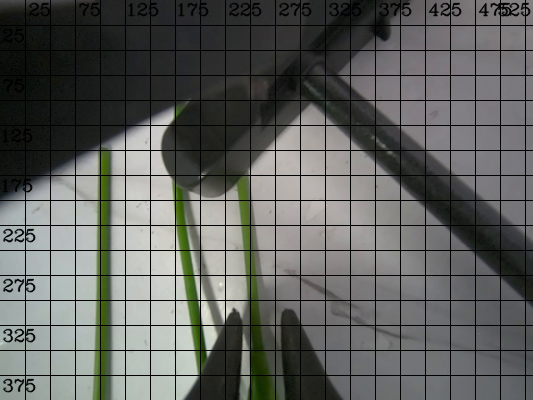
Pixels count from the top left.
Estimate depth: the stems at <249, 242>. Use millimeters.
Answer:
105 mm.
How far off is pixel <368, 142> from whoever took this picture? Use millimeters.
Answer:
79 mm.
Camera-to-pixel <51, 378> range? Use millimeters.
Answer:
121 mm.
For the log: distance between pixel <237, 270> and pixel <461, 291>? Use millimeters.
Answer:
90 mm.
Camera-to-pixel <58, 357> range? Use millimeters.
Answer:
121 mm.
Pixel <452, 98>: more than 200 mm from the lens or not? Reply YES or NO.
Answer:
NO.
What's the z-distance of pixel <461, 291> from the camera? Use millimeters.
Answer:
88 mm.
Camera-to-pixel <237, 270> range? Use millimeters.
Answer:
106 mm.
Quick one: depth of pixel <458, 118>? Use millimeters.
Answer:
94 mm.
